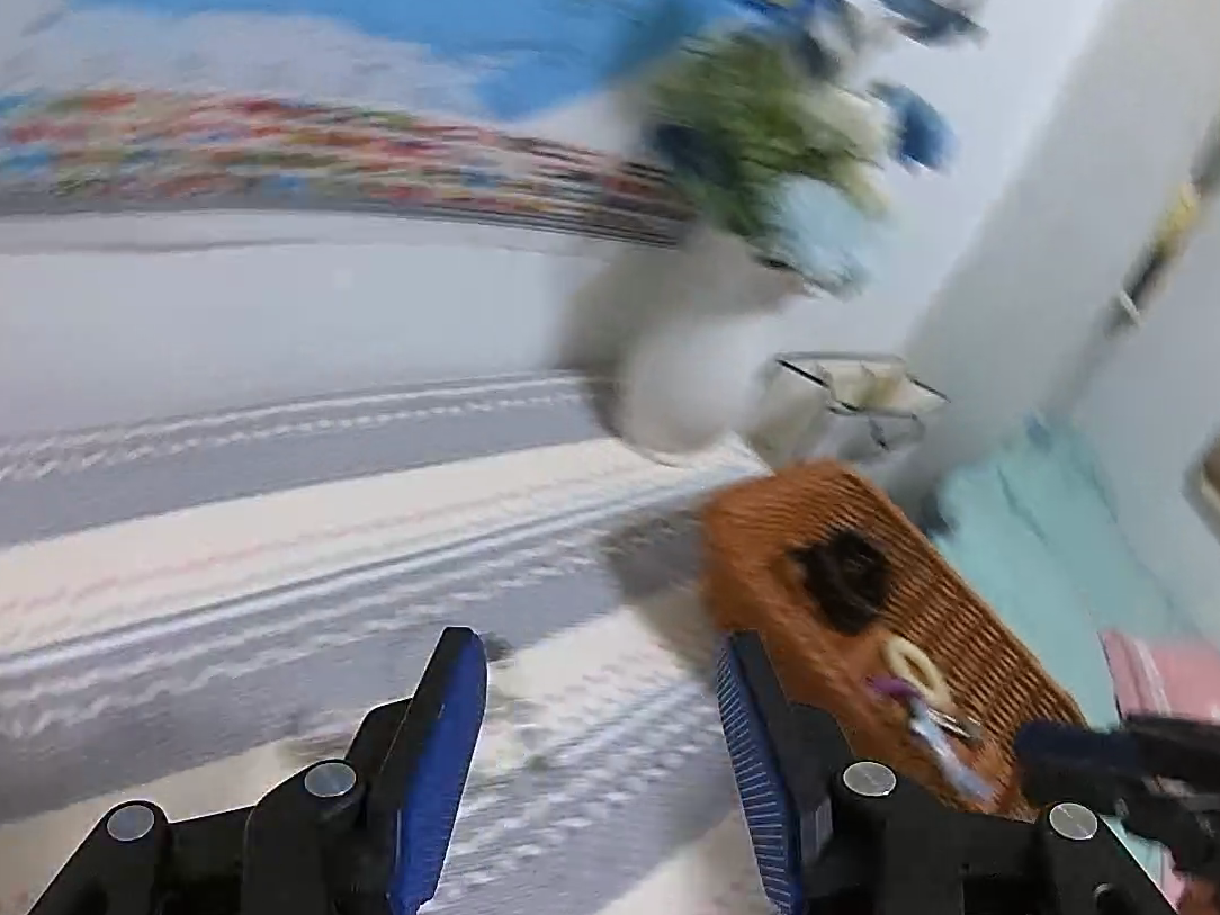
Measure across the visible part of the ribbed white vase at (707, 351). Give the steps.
Actual size ≈ 8.4 cm
Endpoints: (648, 325), (759, 375)
Apparent size = √((759 - 648)² + (375 - 325)²) = 122 px
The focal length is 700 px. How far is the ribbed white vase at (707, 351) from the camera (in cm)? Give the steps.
Distance = focal length · actual size / apparent size = 700 · 8.4 / 122 = 48.2 cm
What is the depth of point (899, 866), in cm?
6.1
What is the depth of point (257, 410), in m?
0.352
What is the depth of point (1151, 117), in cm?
62.1
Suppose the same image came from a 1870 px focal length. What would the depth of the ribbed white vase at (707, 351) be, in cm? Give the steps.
Distance = focal length · actual size / apparent size = 1870 · 8.4 / 122 = 128.8 cm
